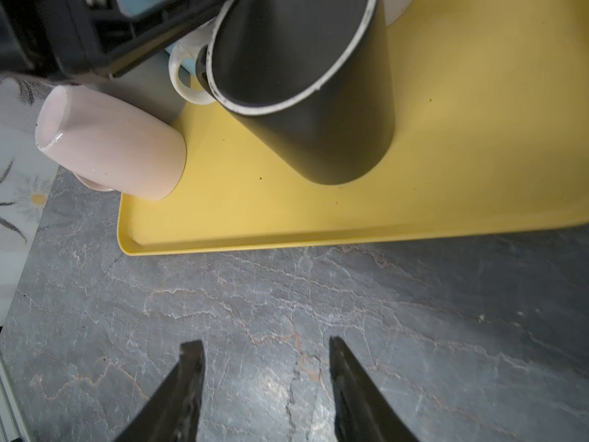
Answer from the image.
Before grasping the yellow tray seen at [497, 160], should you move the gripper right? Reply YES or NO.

YES

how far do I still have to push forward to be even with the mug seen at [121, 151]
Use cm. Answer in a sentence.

Only counting the approach direction, the mug seen at [121, 151] is forward of the fingertip plane by 15.3 cm.

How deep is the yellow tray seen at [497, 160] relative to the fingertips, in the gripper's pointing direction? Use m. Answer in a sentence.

The forward distance from the fingertips along the approach axis to the yellow tray seen at [497, 160] is 0.072 m.

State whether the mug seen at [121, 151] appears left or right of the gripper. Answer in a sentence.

Relative to the gripper, the mug seen at [121, 151] is on the left.

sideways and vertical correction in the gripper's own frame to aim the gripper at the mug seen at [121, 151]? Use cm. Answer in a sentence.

In the gripper frame, pointing the fingers straight at the mug seen at [121, 151] calls for a shift of 12.2 cm left and 3.5 cm up.

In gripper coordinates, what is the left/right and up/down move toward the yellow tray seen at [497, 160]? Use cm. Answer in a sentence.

The in-plane displacement from the gripper axis to the yellow tray seen at [497, 160] amounts to 13.0 cm right and 4.9 cm up.

